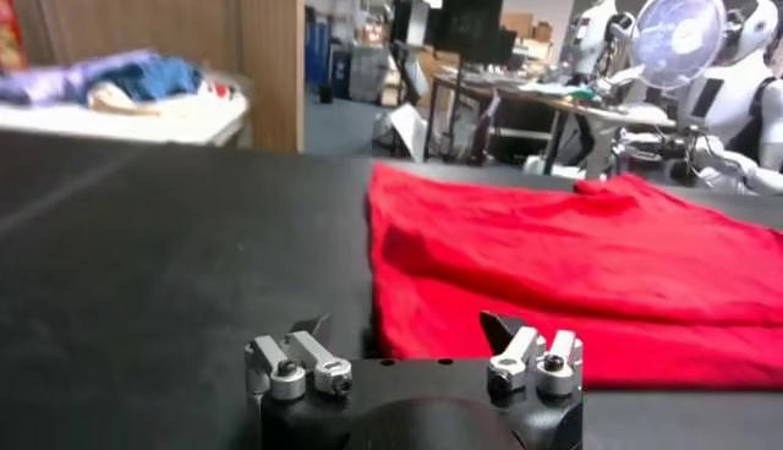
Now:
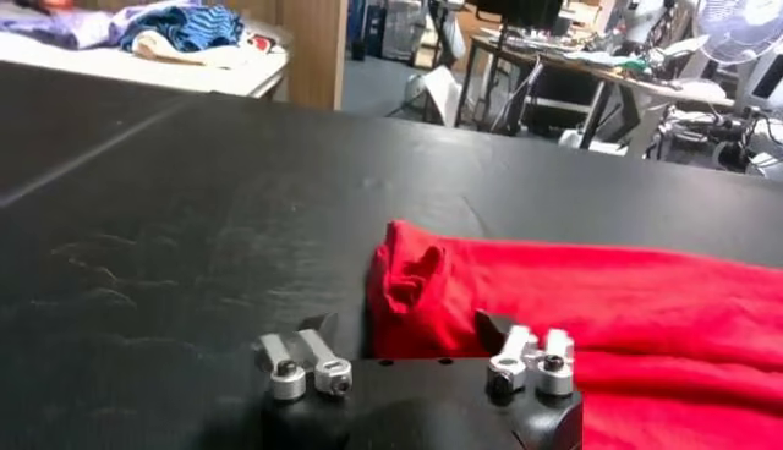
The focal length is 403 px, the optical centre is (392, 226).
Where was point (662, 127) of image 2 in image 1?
[616, 149]
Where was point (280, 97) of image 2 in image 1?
[245, 142]
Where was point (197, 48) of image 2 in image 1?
[154, 99]
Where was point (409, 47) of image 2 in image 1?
[374, 87]
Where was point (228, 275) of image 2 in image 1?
[171, 320]
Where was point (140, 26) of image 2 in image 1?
[95, 81]
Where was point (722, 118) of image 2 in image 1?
[667, 137]
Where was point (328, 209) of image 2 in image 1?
[279, 248]
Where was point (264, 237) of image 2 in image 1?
[212, 280]
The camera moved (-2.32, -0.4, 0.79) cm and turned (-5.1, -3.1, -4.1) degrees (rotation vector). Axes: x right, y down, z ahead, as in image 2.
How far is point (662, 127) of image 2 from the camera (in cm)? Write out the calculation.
Match in image 1: (616, 149)
Lens distortion: small
Without the rotation = (616, 149) rotated by (5.1, 3.1, 4.1) degrees = (657, 126)
Parallax in x = 657 - 662 = -5 px, too small to triangulate
Depth by eye ≈ 183.9 cm
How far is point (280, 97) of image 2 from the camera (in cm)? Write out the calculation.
Match in image 1: (245, 142)
Lens distortion: small
Without the rotation = (245, 142) rotated by (5.1, 3.1, 4.1) degrees = (274, 96)
Parallax in x = 274 - 280 = -6 px, too small to triangulate
Depth by eye ≈ 109.1 cm
